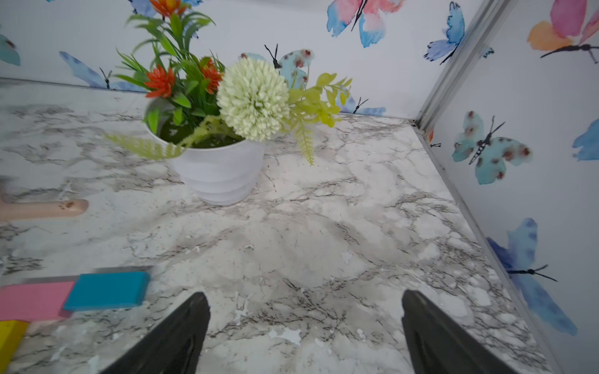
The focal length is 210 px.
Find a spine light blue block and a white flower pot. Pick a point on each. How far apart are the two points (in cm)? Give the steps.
Spine light blue block: at (113, 290), depth ~ 20.5 cm
White flower pot: at (219, 172), depth ~ 22.4 cm
Offset across the image ~ 14.6 cm
Depth offset = 22.4 - 20.5 = 1.9 cm
Straight-line distance = sqrt(offset across the image**2 + depth offset**2) = sqrt(14.6**2 + 1.9**2) = 14.7 cm
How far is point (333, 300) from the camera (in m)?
0.24
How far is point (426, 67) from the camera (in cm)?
44.6
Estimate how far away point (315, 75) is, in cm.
45.2
